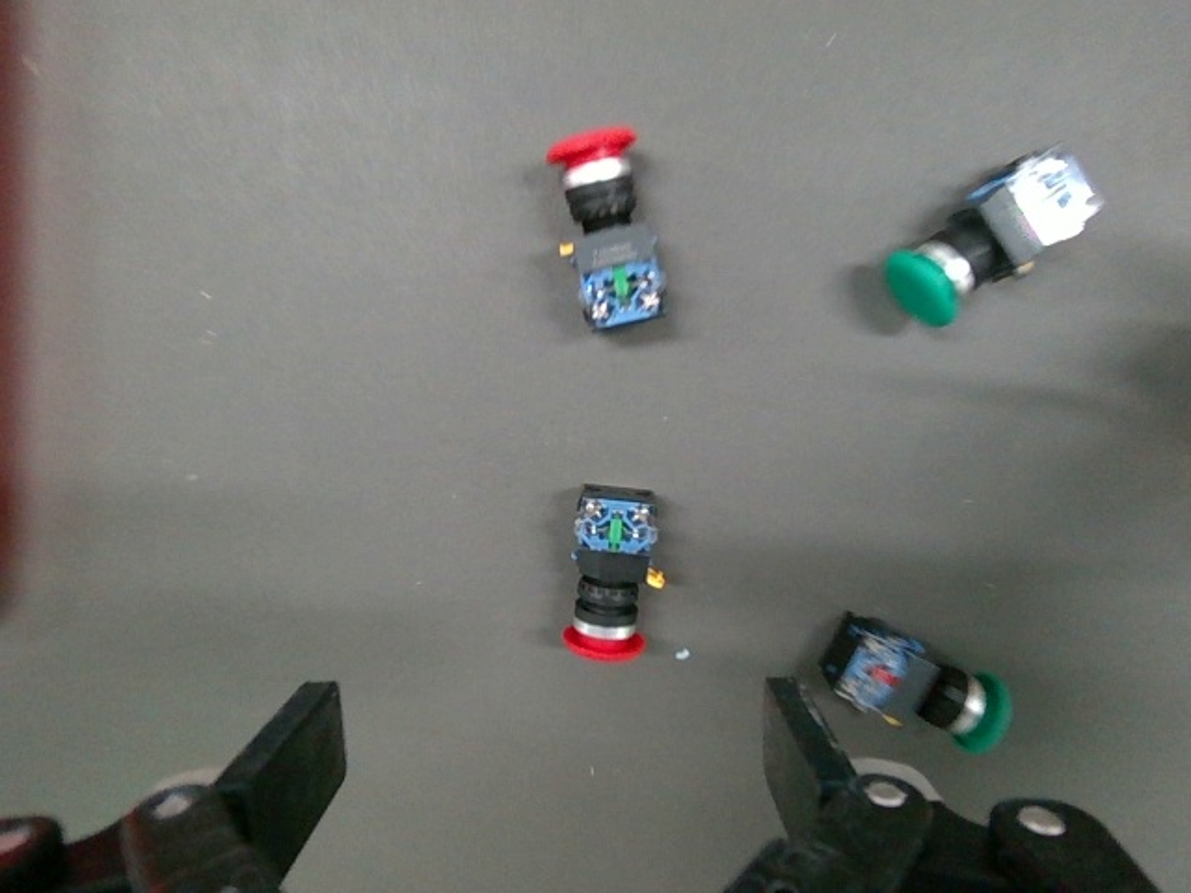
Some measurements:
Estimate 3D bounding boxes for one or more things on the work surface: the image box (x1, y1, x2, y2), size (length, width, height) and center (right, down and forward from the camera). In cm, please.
- green push button switch: [886, 249, 960, 327]; [3.6, 1.6, 3.1]; [13.7, -6.8, 30.9] cm
- green push button switch: [953, 673, 1012, 753]; [3.6, 1.7, 2.6]; [18.6, 12.7, 34.5] cm

